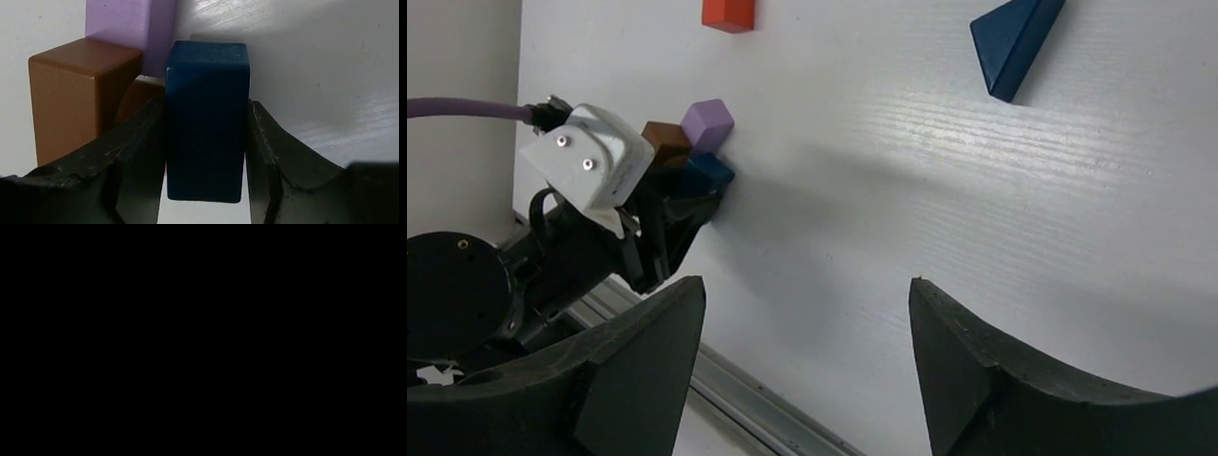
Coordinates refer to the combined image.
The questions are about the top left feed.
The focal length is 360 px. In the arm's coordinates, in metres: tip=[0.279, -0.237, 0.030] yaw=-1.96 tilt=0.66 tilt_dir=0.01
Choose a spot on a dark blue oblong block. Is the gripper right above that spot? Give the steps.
Dark blue oblong block: pixel (206, 118)
Where the gripper would land: (205, 106)
Error right in the picture ≈ 0.006 m
Error up in the picture ≈ 0.002 m
Picture right, in the arm's axes = (cos(yaw), sin(yaw)) = (cos(-1.96), sin(-1.96)) = (-0.379, -0.925)
Picture up, in the arm's axes = (-sin(yaw), cos(yaw)) = (0.925, -0.379)
Move = error right × picture right + error up × picture up = 0.006 × (-0.379, -0.925) + 0.002 × (0.925, -0.379) = (0.000, -0.006) m
Target = tip + move = (0.279, -0.237) + (0.000, -0.006) = (0.279, -0.243) m
Distance to move = √(0.000² + (-0.006)²) = 0.006 m
Lined up (within 0.02 m)? 0.006 < 0.02, so yes
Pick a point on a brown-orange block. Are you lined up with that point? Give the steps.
Brown-orange block: pixel (72, 95)
Where the gripper would land: (205, 106)
Error right in the picture ≈ -0.035 m
Error up in the picture ≈ 0.014 m
Picture right, in the arm's axes = (cos(yaw), sin(yaw)) = (cos(-1.96), sin(-1.96)) = (-0.379, -0.925)
Picture up, in the arm's axes = (-sin(yaw), cos(yaw)) = (0.925, -0.379)
Move = error right × picture right + error up × picture up = -0.035 × (-0.379, -0.925) + 0.014 × (0.925, -0.379) = (0.026, 0.027) m
Target = tip + move = (0.279, -0.237) + (0.026, 0.027) = (0.305, -0.210) m
Distance to move = √(0.026² + 0.027²) = 0.037 m
Lined up (within 0.02 m)? 0.037 ≥ 0.02, so no
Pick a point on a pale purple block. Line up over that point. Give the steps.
Pale purple block: pixel (134, 12)
Where the gripper would land: (205, 106)
Error right in the picture ≈ -0.026 m
Error up in the picture ≈ 0.039 m
Picture right, in the arm's axes = (cos(yaw), sin(yaw)) = (cos(-1.96), sin(-1.96)) = (-0.379, -0.925)
Picture up, in the arm's axes = (-sin(yaw), cos(yaw)) = (0.925, -0.379)
Move = error right × picture right + error up × picture up = -0.026 × (-0.379, -0.925) + 0.039 × (0.925, -0.379) = (0.046, 0.009) m
Target = tip + move = (0.279, -0.237) + (0.046, 0.009) = (0.325, -0.228) m
Distance to move = √(0.046² + 0.009²) = 0.047 m
Lined up before moving (within 0.02 m)? 0.047 ≥ 0.02, so no
